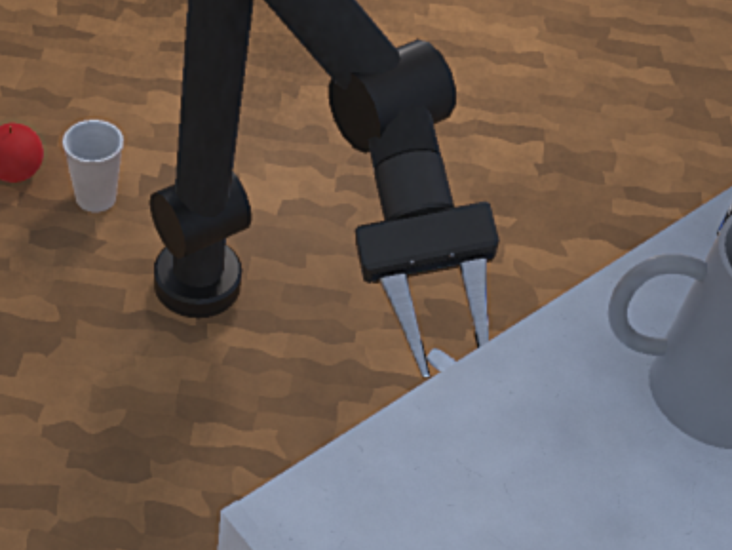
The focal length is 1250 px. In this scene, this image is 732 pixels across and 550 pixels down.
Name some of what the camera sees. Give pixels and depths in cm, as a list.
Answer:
- cup (94, 176): 148.4 cm

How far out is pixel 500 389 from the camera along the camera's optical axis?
68.9cm

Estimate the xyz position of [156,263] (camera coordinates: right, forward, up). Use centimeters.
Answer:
(-24.6, 146.1, 1.3)

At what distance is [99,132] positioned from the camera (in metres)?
1.516

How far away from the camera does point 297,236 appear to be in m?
1.561

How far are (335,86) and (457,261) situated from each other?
7.76 inches

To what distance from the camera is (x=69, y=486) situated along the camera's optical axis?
51.12 inches

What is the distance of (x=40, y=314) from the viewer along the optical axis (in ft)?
4.702

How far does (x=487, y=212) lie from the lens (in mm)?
1087

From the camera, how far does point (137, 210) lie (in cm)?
155.5

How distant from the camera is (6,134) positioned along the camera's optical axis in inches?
59.62

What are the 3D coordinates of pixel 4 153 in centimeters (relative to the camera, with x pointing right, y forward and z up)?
(-44.4, 150.6, 15.0)
